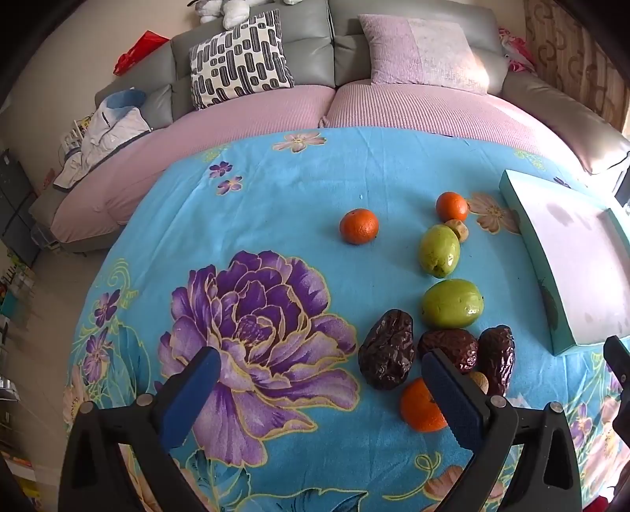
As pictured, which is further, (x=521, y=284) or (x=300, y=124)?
(x=300, y=124)

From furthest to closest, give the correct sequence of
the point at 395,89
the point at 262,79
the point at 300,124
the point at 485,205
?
the point at 262,79 > the point at 395,89 > the point at 300,124 > the point at 485,205

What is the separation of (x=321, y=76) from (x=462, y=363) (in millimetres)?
1009

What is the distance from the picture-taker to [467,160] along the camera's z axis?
28.4cm

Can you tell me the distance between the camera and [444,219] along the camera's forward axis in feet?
0.72

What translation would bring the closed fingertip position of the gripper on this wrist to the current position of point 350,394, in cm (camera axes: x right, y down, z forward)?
(2.2, 4.5, 2.1)

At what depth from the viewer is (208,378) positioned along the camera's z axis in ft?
0.30

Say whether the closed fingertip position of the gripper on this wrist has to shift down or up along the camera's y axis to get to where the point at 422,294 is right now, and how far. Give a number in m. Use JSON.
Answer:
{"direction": "up", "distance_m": 0.021}

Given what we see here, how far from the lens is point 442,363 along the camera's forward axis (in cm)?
8.8

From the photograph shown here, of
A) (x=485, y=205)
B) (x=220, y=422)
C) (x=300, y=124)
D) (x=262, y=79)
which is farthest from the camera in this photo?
(x=262, y=79)

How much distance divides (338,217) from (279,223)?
6.3 cm

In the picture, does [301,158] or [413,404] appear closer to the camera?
[413,404]

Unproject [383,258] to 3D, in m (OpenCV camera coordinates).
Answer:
(0.057, -0.017, 0.209)

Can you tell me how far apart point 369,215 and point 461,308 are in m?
0.11

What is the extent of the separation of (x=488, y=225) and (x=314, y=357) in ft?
0.75

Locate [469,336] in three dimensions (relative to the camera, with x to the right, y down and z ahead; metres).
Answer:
(0.104, 0.041, 0.141)

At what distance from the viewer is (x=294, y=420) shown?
0.474 feet

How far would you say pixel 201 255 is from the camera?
0.782 ft

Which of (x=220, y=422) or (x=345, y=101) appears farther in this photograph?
(x=345, y=101)

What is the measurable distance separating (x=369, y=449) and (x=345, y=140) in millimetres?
392

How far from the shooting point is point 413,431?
0.13 metres

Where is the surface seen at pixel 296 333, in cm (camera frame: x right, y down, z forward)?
(-1.8, 4.3, 18.1)

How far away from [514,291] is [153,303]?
0.36 metres

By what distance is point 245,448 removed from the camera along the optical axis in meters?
0.13

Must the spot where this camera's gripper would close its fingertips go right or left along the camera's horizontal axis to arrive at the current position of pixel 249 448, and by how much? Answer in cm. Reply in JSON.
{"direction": "left", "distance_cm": 4.9}

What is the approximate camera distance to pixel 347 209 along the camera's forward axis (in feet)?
0.82

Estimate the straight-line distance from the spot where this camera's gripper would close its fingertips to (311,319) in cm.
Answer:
5.6
